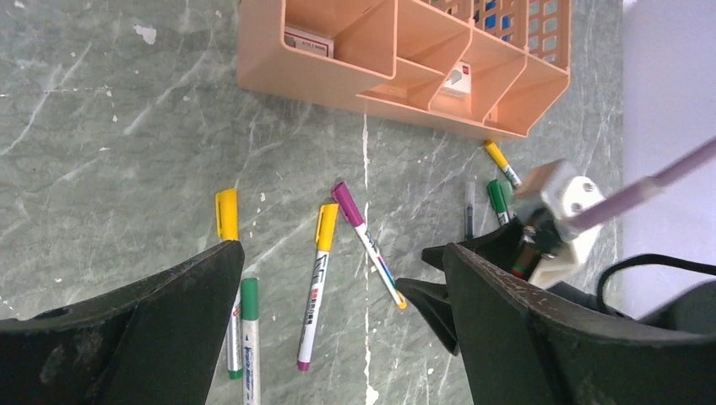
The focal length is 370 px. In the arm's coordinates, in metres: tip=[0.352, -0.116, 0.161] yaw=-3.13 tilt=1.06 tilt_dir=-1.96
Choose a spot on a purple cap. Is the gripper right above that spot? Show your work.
Purple cap: at (341, 194)
Going straight down, the gripper lands at: (234, 235)
Error right in the picture ≈ 0.089 m
Error up in the picture ≈ 0.035 m
Picture right, in the arm's axes = (cos(yaw), sin(yaw)) = (cos(-3.13), sin(-3.13)) = (-1.000, -0.012)
Picture up, in the arm's axes = (-sin(yaw), cos(yaw)) = (0.012, -1.000)
Move = error right × picture right + error up × picture up = 0.089 × (-1.000, -0.012) + 0.035 × (0.012, -1.000) = (-0.089, -0.036) m
New position = tip + move = (0.352, -0.116) + (-0.089, -0.036) = (0.263, -0.152) m
Length of the move = √((-0.089)² + (-0.036)²) = 0.096 m
Lined up (within 0.02 m)? 0.096 ≥ 0.02, so no
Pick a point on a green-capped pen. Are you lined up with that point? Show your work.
Green-capped pen: at (493, 186)
Going straight down, the gripper lands at: (234, 235)
Error right in the picture ≈ 0.307 m
Error up in the picture ≈ 0.056 m
Picture right, in the arm's axes = (cos(yaw), sin(yaw)) = (cos(-3.13), sin(-3.13)) = (-1.000, -0.012)
Picture up, in the arm's axes = (-sin(yaw), cos(yaw)) = (0.012, -1.000)
Move = error right × picture right + error up × picture up = 0.307 × (-1.000, -0.012) + 0.056 × (0.012, -1.000) = (-0.306, -0.060) m
New position = tip + move = (0.352, -0.116) + (-0.306, -0.060) = (0.046, -0.176) m
Length of the move = √((-0.306)² + (-0.060)²) = 0.312 m
Lined up (within 0.02 m)? 0.312 ≥ 0.02, so no
